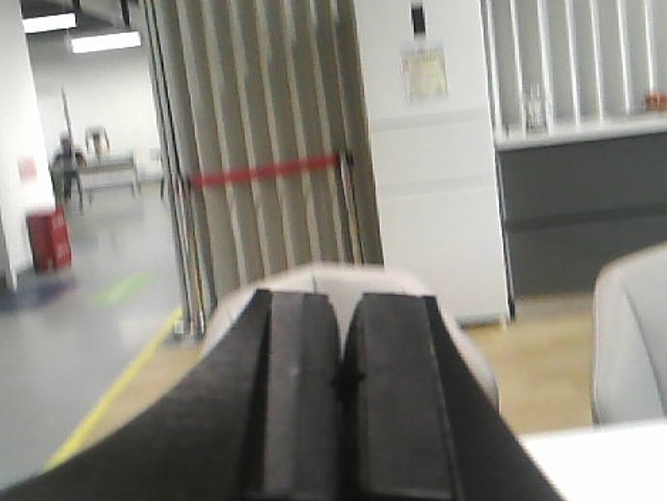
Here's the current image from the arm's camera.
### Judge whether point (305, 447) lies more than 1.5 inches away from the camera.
yes

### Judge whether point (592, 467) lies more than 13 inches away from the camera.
yes

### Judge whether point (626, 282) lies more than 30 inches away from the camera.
yes

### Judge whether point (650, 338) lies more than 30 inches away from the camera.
yes

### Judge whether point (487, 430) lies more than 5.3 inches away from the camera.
no

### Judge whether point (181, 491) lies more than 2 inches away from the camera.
yes

